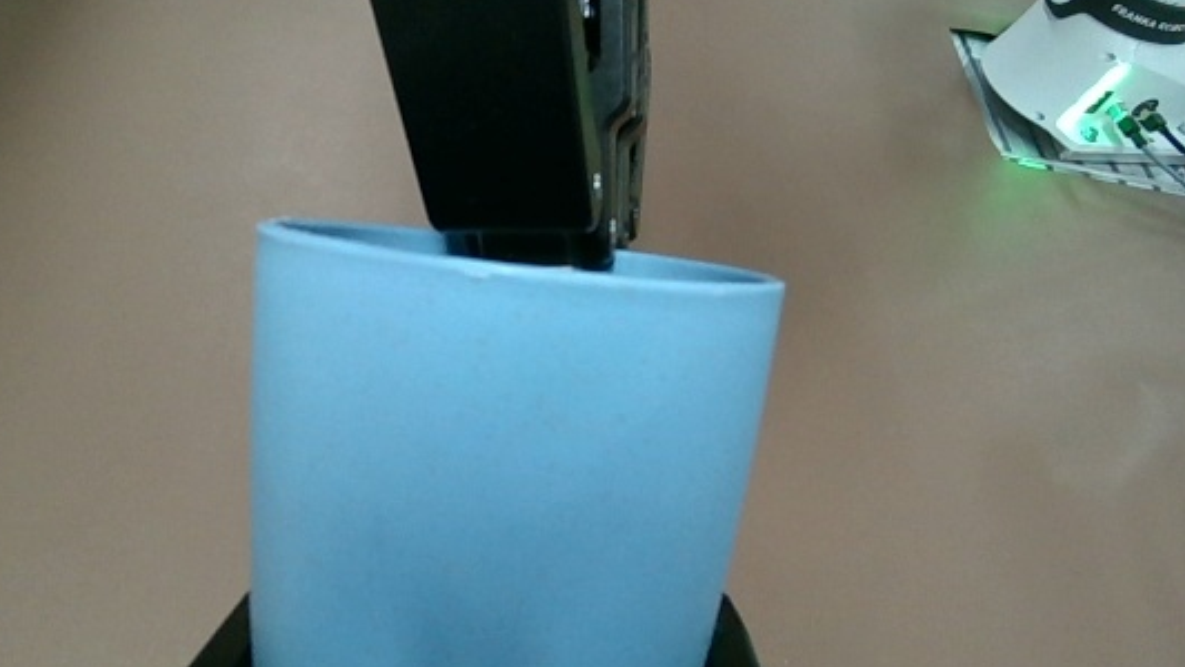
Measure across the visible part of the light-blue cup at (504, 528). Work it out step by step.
Actual size ≈ 6.6 cm
Edges: (255, 520), (732, 537)
Size in the image = √((732 - 255)² + (537 - 520)²) = 477 px
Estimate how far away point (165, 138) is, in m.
0.614
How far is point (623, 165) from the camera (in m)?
0.189
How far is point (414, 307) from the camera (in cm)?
9.8
